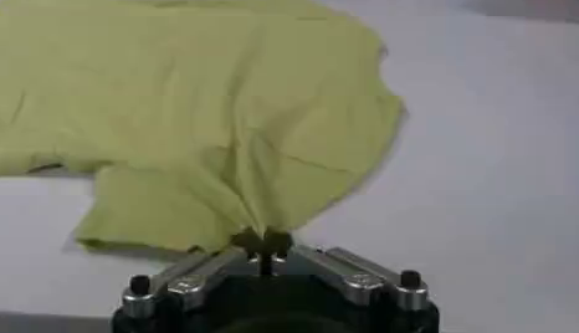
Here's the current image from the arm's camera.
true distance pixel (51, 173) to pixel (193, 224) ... 11.5 centimeters.
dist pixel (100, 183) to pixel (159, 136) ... 6.4 centimeters.
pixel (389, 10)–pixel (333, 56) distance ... 20.9 centimeters.
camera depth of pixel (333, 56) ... 44.2 centimeters.
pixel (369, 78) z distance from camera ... 40.8 centimeters.
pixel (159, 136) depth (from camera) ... 30.6 centimeters.
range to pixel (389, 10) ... 59.4 centimeters.
